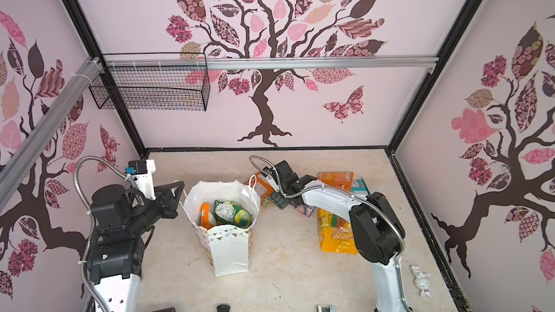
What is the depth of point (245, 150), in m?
1.23
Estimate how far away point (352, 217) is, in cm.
55.9
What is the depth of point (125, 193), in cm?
49.6
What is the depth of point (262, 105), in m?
1.12
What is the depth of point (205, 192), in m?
0.83
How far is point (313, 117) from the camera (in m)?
1.17
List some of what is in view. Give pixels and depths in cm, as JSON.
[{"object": "black wire basket", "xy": [135, 85], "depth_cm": 97.4}]
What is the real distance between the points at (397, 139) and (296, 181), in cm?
72.5
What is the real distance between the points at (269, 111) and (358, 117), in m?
0.40
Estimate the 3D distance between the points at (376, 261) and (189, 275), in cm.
58.6
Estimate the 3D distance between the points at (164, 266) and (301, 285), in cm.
46.2
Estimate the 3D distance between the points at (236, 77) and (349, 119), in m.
0.54
